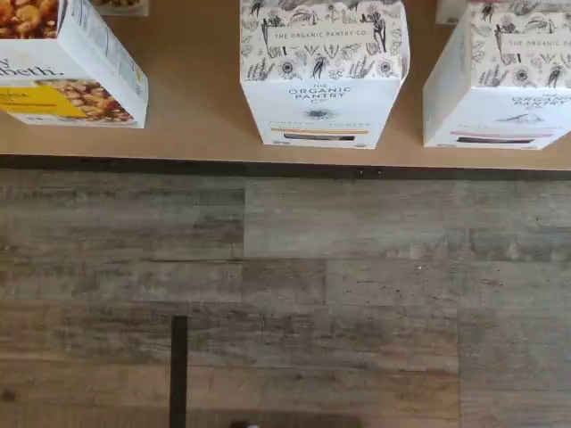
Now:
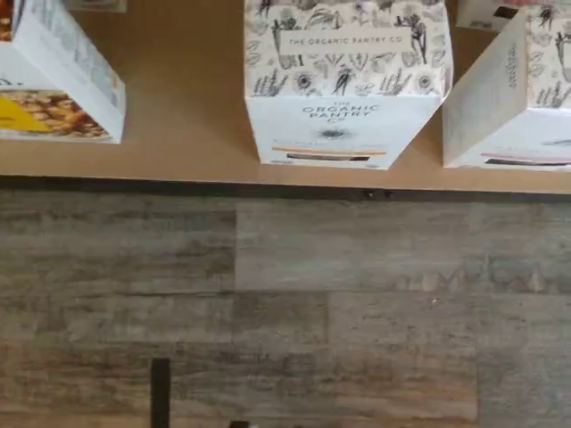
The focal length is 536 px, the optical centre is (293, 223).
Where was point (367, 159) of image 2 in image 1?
[353, 138]
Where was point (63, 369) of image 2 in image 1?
[96, 324]
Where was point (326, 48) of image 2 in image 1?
[304, 41]
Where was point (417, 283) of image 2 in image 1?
[404, 252]
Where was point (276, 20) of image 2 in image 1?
[264, 19]
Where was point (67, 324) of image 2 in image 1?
[99, 285]
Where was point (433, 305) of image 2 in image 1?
[419, 271]
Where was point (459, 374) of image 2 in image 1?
[442, 332]
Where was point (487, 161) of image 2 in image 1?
[458, 140]
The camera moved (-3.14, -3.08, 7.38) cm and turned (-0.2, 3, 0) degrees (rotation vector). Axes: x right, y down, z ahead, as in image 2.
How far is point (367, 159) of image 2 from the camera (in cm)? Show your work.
Match in image 1: (353, 138)
Lens distortion: small
Corrected for the turn = (353, 138) rotated by (0.2, -3, 0) degrees = (325, 136)
Shift in x = 325 - 367 = -42 px
Pixels from centre = 325 - 293 = 32 px
Depth = (focal length × move right - pixels from centre × move ahead) / shift = (536 × (-3.14) - 32 × 7.38) / (-42) = (-1683.04 - 236.16) / (-42) = -1919.2 / (-42) = 45.7 cm
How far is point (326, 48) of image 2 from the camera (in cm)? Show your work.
Match in image 1: (304, 41)
Lens distortion: small
Corrected for the turn = (304, 41) rotated by (0.2, -3, 0) degrees = (276, 39)
Shift in x = 276 - 326 = -50 px
Pixels from centre = 276 - 293 = -17 px
Depth = (focal length × move right - pixels from centre × move ahead) / shift = (536 × (-3.14) - (-17) × 7.38) / (-50) = (-1683.04 - (-125.46)) / (-50) = -1557.58 / (-50) = 31.2 cm
